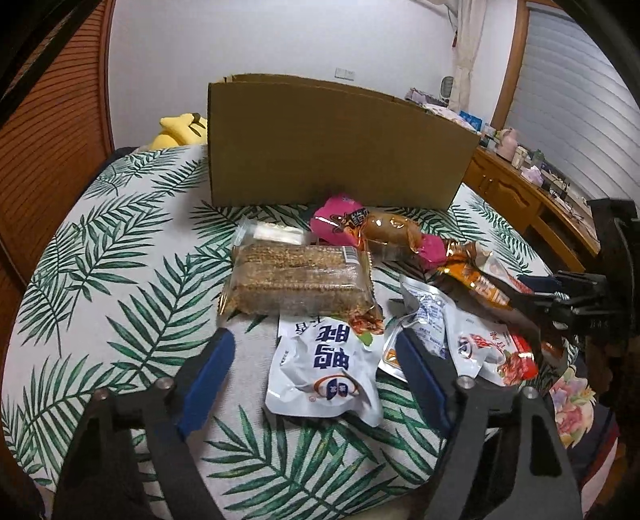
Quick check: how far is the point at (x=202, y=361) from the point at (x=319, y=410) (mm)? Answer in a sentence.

The point at (x=202, y=361) and the point at (x=319, y=410) are 57 millimeters apart.

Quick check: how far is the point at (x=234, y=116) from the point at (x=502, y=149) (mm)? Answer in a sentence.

The point at (x=234, y=116) and the point at (x=502, y=149) are 1812 millimeters apart.

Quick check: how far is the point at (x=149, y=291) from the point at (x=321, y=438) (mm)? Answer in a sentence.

The point at (x=149, y=291) and the point at (x=321, y=438) are 145 millimeters apart.

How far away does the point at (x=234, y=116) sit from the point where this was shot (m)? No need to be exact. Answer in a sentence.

In this image, the depth of the point at (x=234, y=116) is roughly 0.17 meters.

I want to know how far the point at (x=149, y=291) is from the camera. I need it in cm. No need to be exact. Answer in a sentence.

The point at (x=149, y=291) has a depth from the camera of 14 centimeters.

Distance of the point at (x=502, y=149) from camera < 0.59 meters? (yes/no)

No.

